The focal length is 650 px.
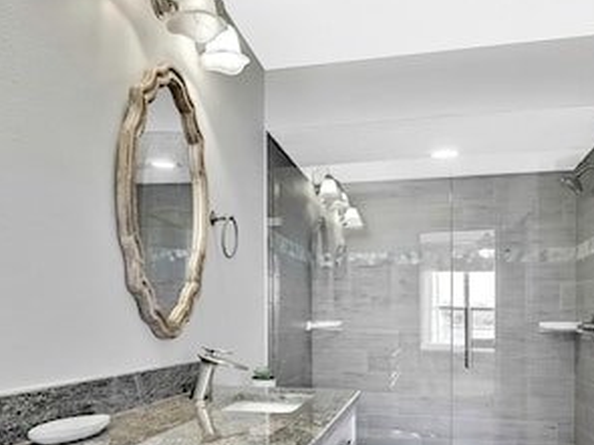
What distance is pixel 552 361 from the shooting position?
414 centimetres

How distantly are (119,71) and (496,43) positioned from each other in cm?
207

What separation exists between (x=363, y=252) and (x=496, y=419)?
1341 mm

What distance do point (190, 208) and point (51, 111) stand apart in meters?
0.91

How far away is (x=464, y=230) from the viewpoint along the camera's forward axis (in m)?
4.30

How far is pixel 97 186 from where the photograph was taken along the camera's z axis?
1.69 m

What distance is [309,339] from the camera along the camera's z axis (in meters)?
4.22

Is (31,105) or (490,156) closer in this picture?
(31,105)

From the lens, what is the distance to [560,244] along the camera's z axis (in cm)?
415

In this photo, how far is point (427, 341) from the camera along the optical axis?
14.0 feet

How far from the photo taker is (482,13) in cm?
303

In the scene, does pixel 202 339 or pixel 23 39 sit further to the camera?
pixel 202 339

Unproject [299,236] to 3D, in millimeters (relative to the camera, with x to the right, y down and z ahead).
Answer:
(-1, 95, 4002)

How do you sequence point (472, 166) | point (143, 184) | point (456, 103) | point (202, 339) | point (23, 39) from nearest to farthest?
1. point (23, 39)
2. point (143, 184)
3. point (202, 339)
4. point (456, 103)
5. point (472, 166)

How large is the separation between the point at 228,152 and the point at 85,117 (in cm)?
126

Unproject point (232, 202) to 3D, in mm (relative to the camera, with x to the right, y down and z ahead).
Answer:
(-293, -84, 2889)

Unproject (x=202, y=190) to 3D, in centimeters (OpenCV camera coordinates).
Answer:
(-36, -12, 246)

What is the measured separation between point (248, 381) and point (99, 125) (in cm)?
152

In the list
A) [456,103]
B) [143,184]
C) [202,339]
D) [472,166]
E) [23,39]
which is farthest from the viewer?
[472,166]

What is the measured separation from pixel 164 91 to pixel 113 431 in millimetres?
1190

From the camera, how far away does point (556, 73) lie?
10.9 feet

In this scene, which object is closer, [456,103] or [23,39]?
[23,39]

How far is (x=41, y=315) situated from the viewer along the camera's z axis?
4.49ft
